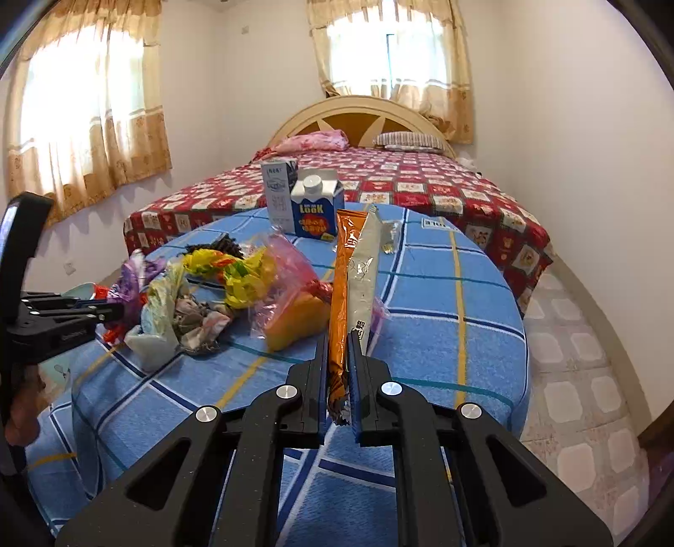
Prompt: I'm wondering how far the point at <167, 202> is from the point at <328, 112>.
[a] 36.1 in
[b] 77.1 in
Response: [b]

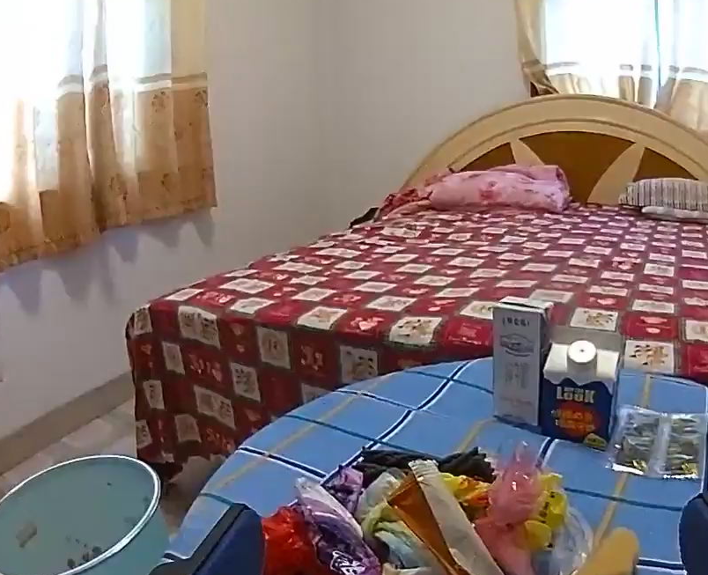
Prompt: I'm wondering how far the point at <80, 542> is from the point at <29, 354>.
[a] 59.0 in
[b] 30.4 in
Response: [a]

